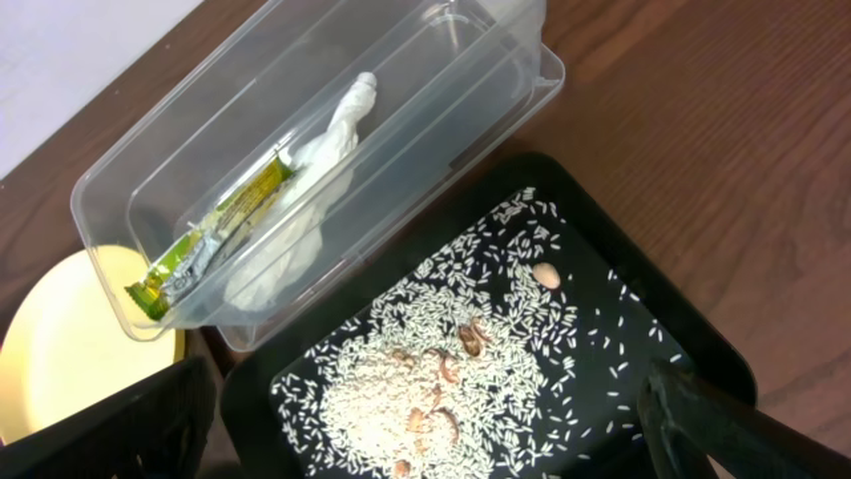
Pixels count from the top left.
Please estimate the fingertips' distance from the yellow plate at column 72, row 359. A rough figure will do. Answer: 0.41m
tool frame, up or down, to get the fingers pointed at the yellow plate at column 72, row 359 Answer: down
